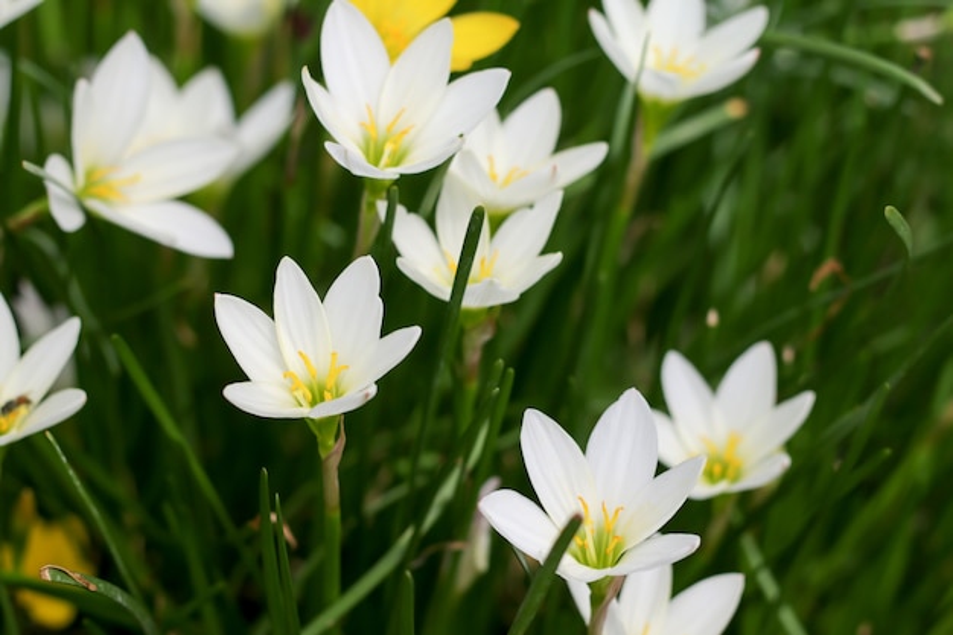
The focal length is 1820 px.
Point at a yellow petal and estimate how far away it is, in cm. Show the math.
Position in the image: (480, 37)
Opposite edges: (451, 55), (512, 17)
Size in the image = sqrt((512 - 451)**2 + (55 - 17)**2) = 72 px
Real size ~ 1.6 cm
Distance = focal length * real size / size in the image = 1820 * 1.6 / 72 = 40.4 cm
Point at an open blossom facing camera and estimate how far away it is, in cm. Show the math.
Position in the image: (134, 163)
Opposite edges: (79, 79), (195, 255)
Size in the image = sqrt((195 - 79)**2 + (255 - 79)**2) = 211 px
Real size ~ 4.7 cm
Distance = focal length * real size / size in the image = 1820 * 4.7 / 211 = 40.5 cm
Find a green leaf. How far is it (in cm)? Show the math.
Position in the image: (853, 60)
Opposite edges: (768, 32), (941, 96)
Size in the image = sqrt((941 - 768)**2 + (96 - 32)**2) = 184 px
Real size ~ 4.3 cm
Distance = focal length * real size / size in the image = 1820 * 4.3 / 184 = 42.5 cm
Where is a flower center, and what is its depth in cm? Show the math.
Position in the image: (597, 538)
Opposite edges: (597, 568), (603, 501)
Size in the image = sqrt((603 - 597)**2 + (568 - 501)**2) = 67 px
Real size ~ 1.3 cm
Distance = focal length * real size / size in the image = 1820 * 1.3 / 67 = 35.3 cm
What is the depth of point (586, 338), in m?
0.42
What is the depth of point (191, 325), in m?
0.49
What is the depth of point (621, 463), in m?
0.34
